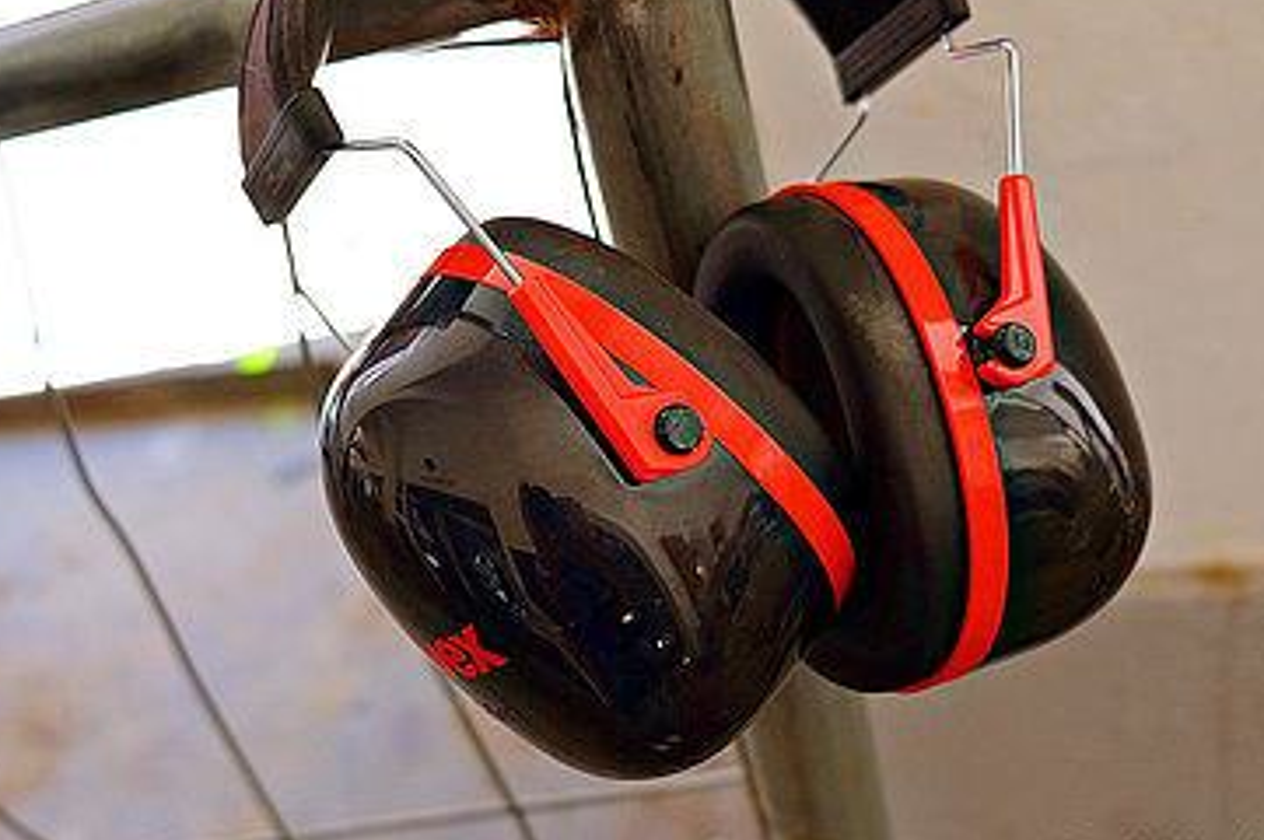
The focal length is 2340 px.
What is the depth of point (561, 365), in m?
0.44
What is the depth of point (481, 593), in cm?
44.5
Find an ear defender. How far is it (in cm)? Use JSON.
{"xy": [719, 411], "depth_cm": 44.7}
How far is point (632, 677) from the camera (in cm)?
44.1
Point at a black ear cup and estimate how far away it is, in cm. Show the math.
Pixel: (568, 523)
Edges: (386, 327), (751, 712)
Size in pixels = √((751 - 386)² + (712 - 327)²) = 531 px
True size ≈ 10.1 cm
Depth = focal length · true size / size in pixels = 2340 · 10.1 / 531 = 44.5 cm
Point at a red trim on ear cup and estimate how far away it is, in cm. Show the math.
Pixel: (957, 418)
Edges: (859, 187), (992, 645)
Size in pixels = √((992 - 859)² + (645 - 187)²) = 477 px
True size ≈ 9.3 cm
Depth = focal length · true size / size in pixels = 2340 · 9.3 / 477 = 45.6 cm
